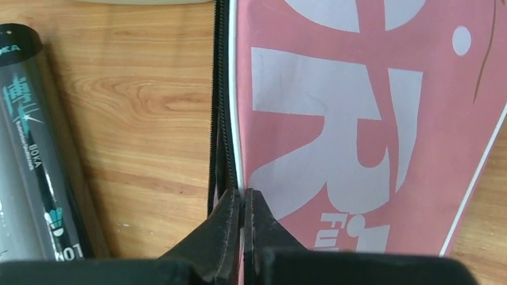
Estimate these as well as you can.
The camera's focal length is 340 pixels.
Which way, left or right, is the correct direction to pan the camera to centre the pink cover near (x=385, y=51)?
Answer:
right
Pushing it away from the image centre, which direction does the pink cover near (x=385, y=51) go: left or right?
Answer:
right
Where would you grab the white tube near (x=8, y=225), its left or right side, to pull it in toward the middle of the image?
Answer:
right
